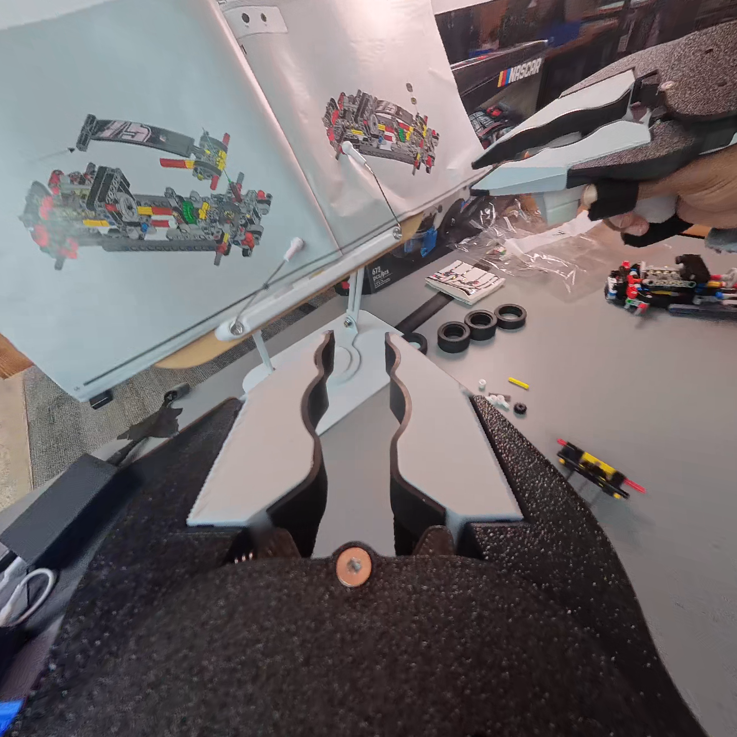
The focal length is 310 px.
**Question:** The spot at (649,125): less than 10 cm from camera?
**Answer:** no

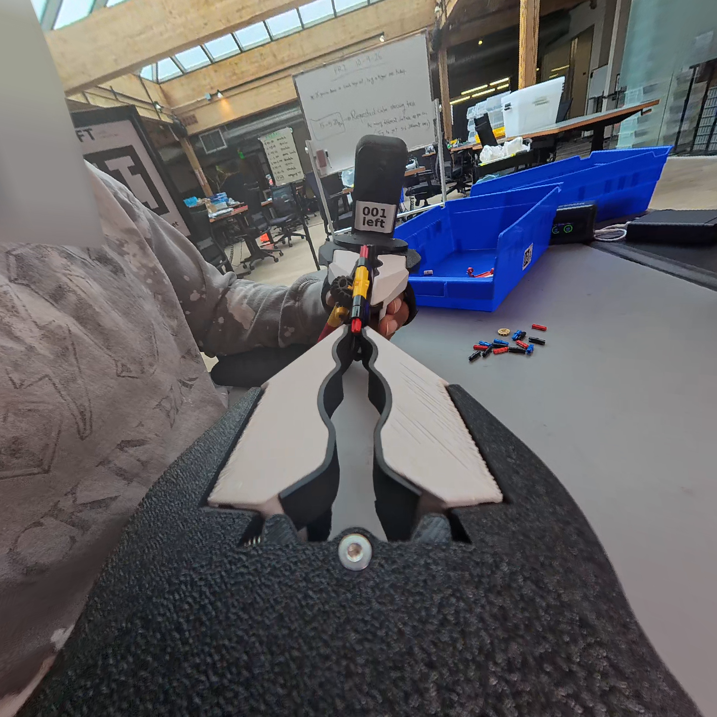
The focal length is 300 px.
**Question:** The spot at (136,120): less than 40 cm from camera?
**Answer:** no

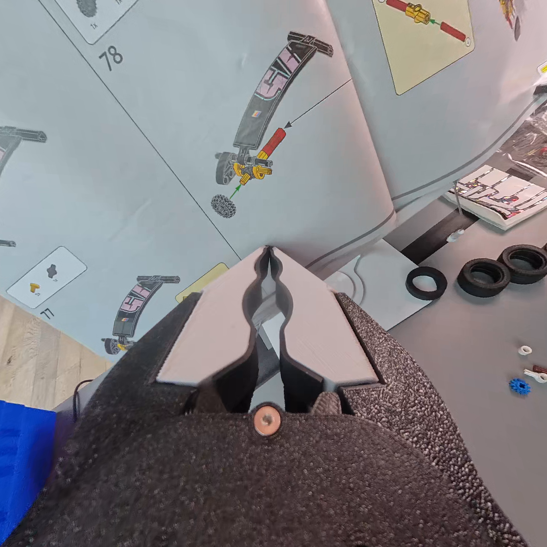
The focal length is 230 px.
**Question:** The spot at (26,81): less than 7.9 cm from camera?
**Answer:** no

